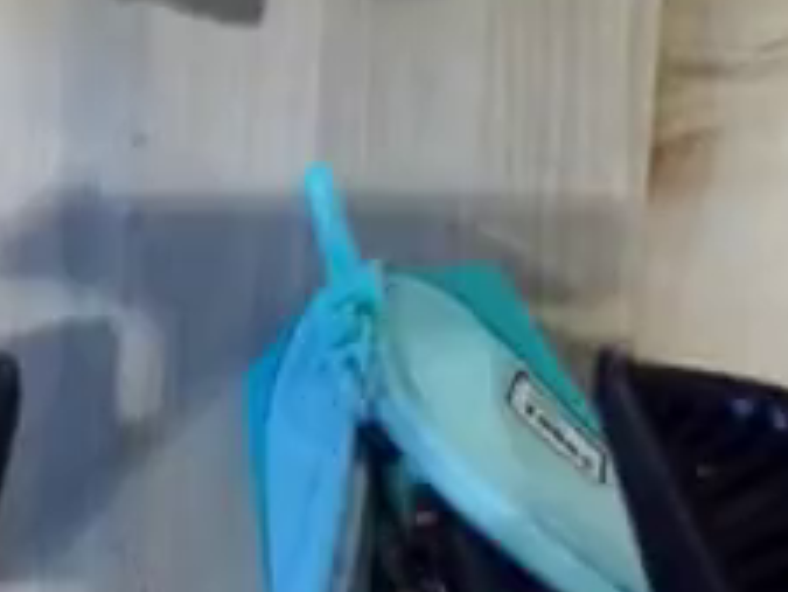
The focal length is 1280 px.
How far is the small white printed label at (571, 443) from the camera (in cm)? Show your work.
Actual span ≈ 3.1 cm
Edge pixels: (513, 385), (605, 477)
Apparent span = √((605 - 513)² + (477 - 385)²) = 130 px
Distance = focal length · actual span / apparent span = 1280 · 3.1 / 130 = 30.5 cm
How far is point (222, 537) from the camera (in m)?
0.354
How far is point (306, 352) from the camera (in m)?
0.312
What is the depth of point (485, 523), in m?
0.268
